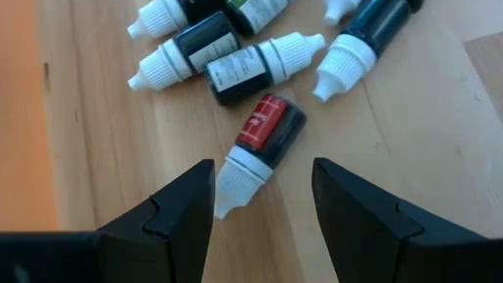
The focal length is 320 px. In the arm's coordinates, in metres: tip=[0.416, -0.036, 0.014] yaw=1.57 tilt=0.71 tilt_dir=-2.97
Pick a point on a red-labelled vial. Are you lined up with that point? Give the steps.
Red-labelled vial: at (258, 134)
Spot straight below the gripper: (266, 175)
Error right in the picture ≈ -0.002 m
Error up in the picture ≈ 0.014 m
Picture right, in the arm's axes = (cos(yaw), sin(yaw)) = (cos(1.57), sin(1.57)) = (0.001, 1.000)
Picture up, in the arm's axes = (-sin(yaw), cos(yaw)) = (-1.000, 0.001)
Move = error right × picture right + error up × picture up = -0.002 × (0.001, 1.000) + 0.014 × (-1.000, 0.001) = (-0.014, -0.002) m
Goal = tip + move = (0.416, -0.036) + (-0.014, -0.002) = (0.402, -0.038) m
Distance to move = √((-0.014)² + (-0.002)²) = 0.014 m
Lined up (within 0.02 m)? 0.014 < 0.02, so yes
